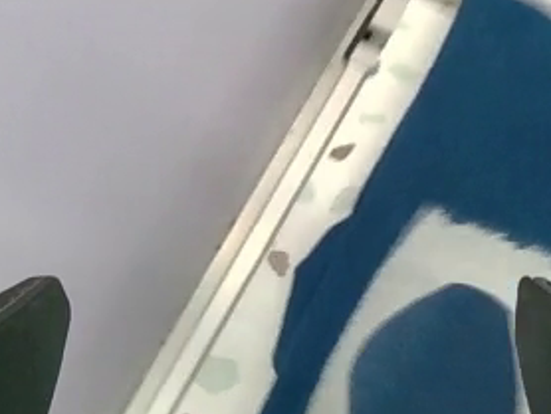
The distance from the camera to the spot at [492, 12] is 31.0 cm.
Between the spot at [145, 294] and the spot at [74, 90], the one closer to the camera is the spot at [74, 90].
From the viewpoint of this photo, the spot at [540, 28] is 30.3 cm away.
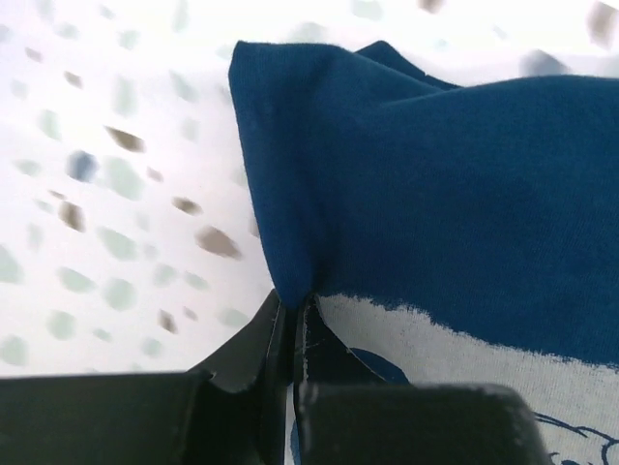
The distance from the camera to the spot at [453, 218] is 13.8 cm.
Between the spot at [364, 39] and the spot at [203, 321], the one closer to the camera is the spot at [364, 39].
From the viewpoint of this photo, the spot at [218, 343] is 18.0 cm away.
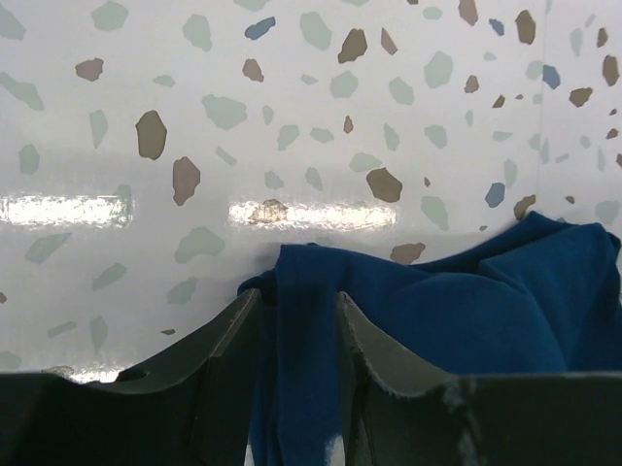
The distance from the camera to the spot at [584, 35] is 23.0 cm.
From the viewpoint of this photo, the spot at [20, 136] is 14.8 cm away.
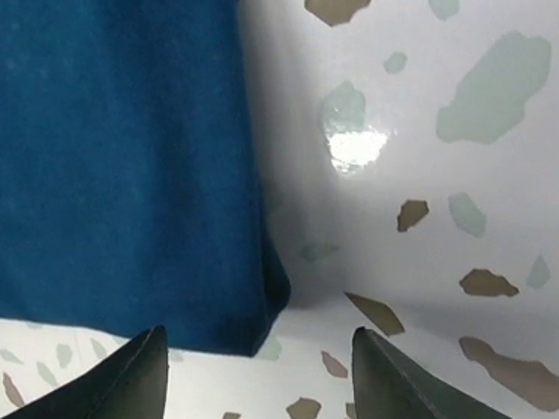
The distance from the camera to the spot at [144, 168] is 16.5 cm.
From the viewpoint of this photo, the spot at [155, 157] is 16.2 cm away.
